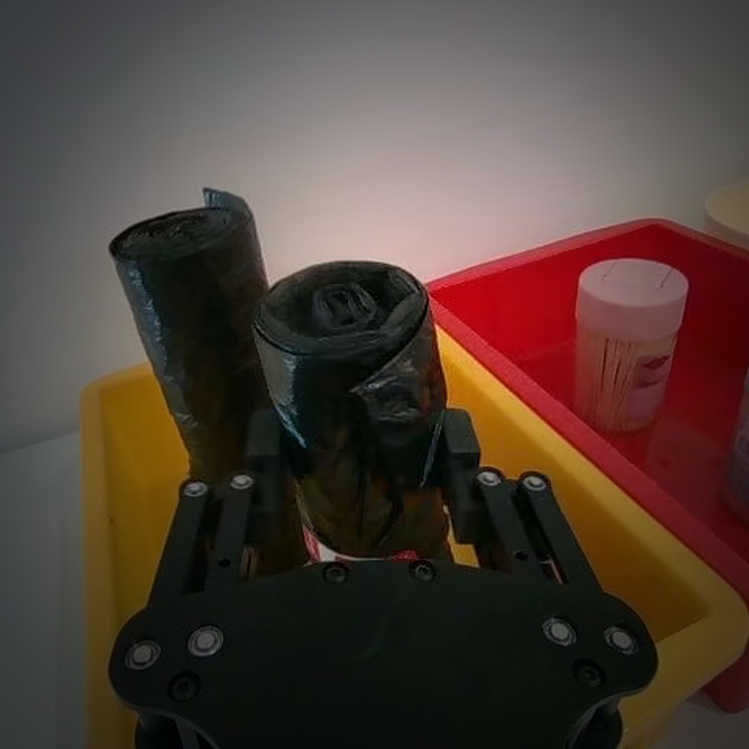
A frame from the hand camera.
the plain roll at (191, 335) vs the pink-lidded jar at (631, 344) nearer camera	The plain roll.
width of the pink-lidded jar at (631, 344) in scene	5.0 centimeters.
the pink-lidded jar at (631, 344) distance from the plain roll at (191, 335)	22.8 centimeters.
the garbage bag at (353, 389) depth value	15.6 centimeters.
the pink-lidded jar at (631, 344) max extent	9.8 centimeters.
